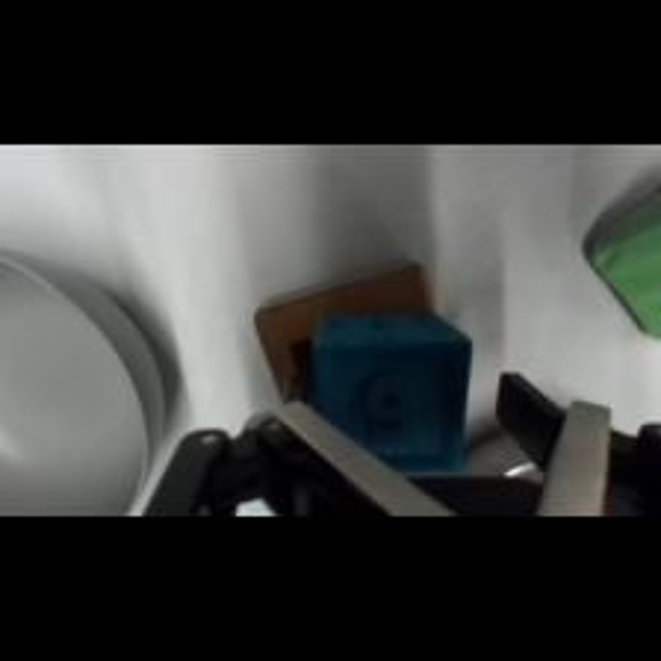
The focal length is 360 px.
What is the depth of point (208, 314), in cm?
21.4
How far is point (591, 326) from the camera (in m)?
0.212
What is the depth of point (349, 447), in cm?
9.0
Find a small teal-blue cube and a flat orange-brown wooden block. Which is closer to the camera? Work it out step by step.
Small teal-blue cube: at (390, 388), depth ≈ 13.3 cm
Flat orange-brown wooden block: at (352, 296), depth ≈ 17.1 cm
Depths: 13.3 < 17.1
Closer to the camera: small teal-blue cube
